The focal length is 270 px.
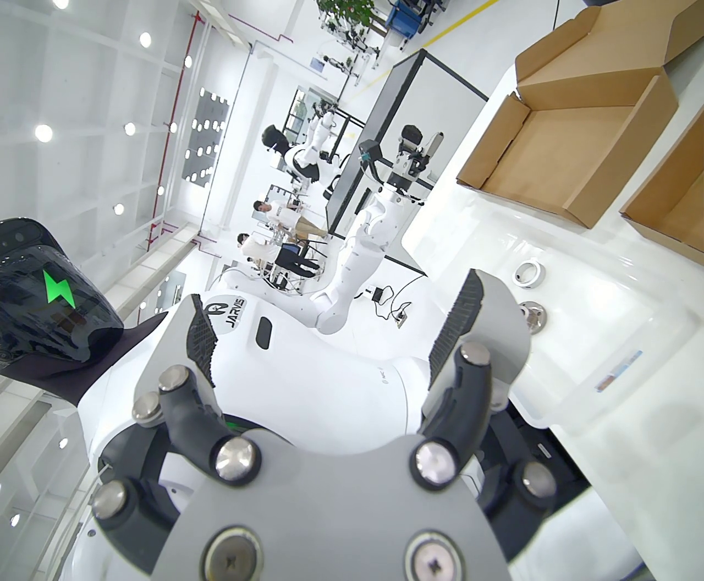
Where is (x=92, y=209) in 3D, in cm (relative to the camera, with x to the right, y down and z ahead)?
(-428.8, -131.7, 454.9)

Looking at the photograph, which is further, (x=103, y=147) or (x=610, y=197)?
(x=103, y=147)

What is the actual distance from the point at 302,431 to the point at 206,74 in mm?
7140

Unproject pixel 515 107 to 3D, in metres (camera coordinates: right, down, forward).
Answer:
(0.405, -0.399, 0.554)

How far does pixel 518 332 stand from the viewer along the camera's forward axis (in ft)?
0.27

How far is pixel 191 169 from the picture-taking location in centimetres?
582.8

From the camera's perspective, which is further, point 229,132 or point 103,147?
point 229,132

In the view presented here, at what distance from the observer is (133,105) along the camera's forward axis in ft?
14.71

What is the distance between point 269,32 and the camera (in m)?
4.78

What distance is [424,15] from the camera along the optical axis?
342.5 cm

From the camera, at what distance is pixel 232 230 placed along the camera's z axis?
6.23 m

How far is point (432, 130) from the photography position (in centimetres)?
95.7

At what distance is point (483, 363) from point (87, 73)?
575.7cm

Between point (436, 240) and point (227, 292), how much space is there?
55.9cm

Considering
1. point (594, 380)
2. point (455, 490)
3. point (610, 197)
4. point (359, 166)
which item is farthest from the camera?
point (359, 166)

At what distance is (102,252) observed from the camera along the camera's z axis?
5.10 m

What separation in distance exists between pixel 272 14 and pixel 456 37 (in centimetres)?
390.9

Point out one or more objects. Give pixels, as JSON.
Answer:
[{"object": "small sticker", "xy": [619, 371]}, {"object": "table", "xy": [631, 448]}]
